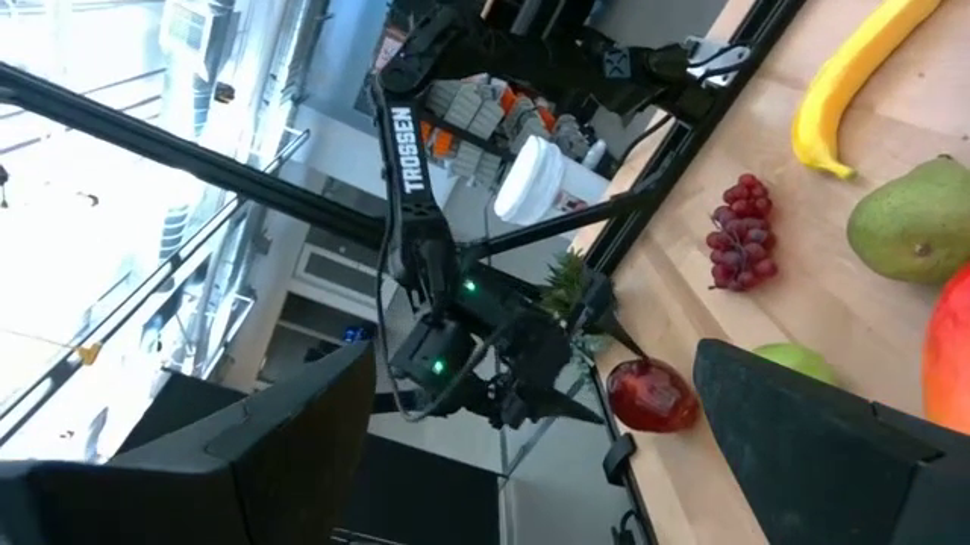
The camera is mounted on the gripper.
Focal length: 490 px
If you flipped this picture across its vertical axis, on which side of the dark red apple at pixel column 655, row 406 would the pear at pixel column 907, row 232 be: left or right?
left
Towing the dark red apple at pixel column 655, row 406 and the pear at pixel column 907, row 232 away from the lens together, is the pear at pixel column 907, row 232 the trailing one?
yes
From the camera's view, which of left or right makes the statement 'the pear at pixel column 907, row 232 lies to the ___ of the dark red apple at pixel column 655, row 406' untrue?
left
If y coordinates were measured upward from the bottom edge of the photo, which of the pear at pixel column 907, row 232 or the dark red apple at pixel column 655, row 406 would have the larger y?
the pear
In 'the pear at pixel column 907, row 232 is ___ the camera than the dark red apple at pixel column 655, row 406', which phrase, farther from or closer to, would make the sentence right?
closer to
